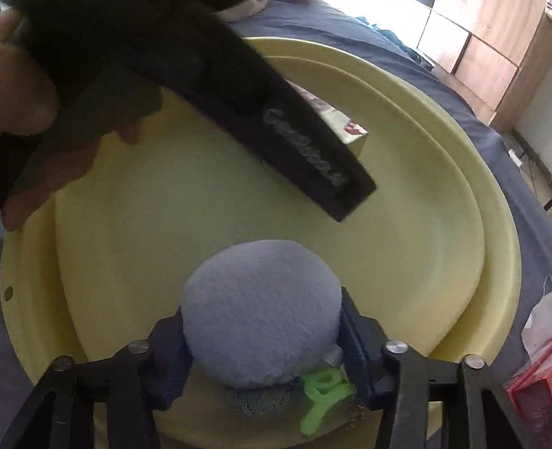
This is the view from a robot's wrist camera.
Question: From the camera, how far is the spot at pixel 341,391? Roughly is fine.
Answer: I'd say 7 centimeters.

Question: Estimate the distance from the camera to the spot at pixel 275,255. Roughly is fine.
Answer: Estimated at 9 centimeters.

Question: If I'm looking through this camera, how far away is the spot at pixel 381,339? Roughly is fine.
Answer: Approximately 8 centimeters.

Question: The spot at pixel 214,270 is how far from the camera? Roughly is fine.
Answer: Around 9 centimeters.

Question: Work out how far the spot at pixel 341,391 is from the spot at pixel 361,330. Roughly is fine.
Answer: Looks like 2 centimeters.

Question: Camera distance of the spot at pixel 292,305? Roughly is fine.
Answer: 8 centimeters or so.

